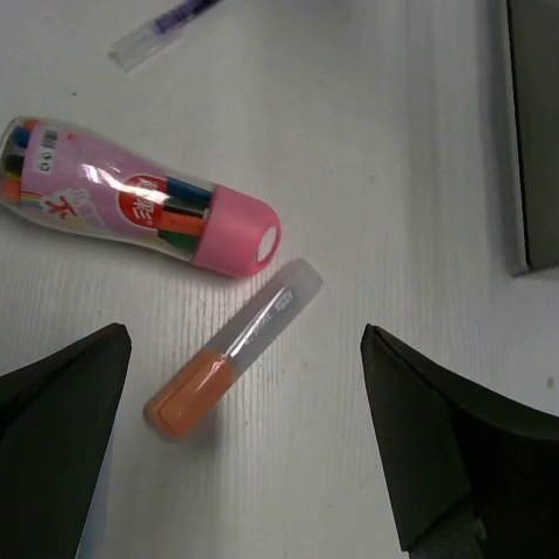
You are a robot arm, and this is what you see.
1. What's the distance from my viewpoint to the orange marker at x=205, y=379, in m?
Approximately 0.225 m
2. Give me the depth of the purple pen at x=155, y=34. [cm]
Approximately 26.6 cm
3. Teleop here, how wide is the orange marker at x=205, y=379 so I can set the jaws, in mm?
Approximately 23 mm
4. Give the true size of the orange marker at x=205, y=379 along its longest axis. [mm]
Approximately 118 mm
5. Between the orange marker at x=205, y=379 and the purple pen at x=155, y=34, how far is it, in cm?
Approximately 20.1 cm
